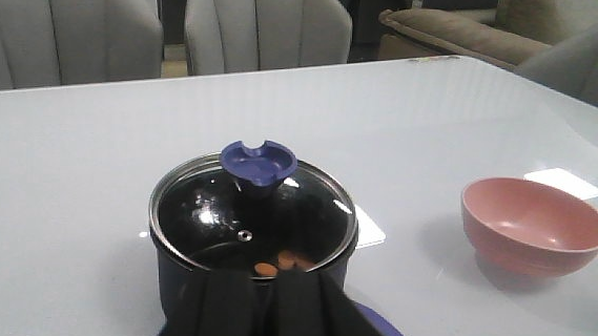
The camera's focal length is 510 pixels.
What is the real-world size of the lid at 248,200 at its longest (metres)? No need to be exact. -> ~0.17 metres
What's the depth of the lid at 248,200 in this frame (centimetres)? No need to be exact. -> ~41 centimetres
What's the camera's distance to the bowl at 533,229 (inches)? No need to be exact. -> ~22 inches
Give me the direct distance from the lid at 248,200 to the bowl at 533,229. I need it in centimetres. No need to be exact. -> ~33 centimetres
